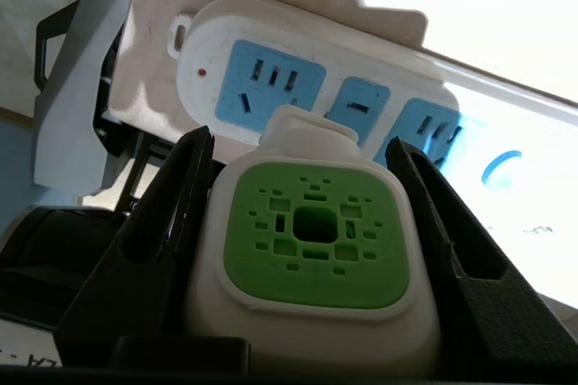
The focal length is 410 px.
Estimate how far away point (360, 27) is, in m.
0.15
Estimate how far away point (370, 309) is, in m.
0.07
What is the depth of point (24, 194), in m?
1.03
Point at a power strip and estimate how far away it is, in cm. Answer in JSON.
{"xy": [267, 57], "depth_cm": 15.0}
